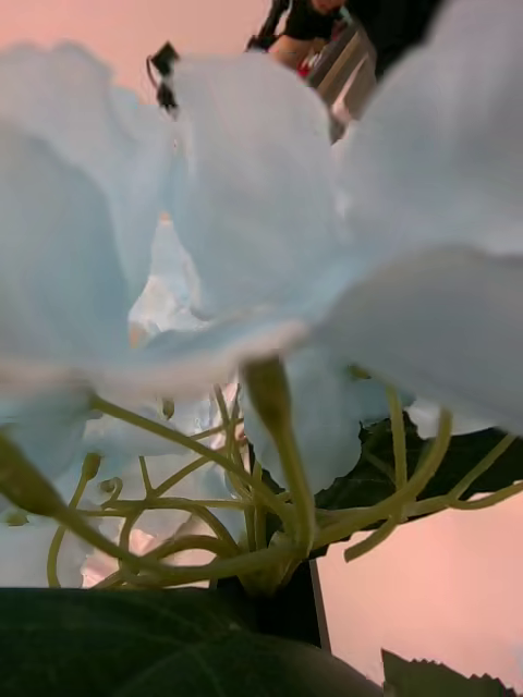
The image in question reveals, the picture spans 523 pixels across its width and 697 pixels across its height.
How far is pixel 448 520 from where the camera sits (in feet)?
1.096

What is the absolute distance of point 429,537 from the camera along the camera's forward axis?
1.108ft
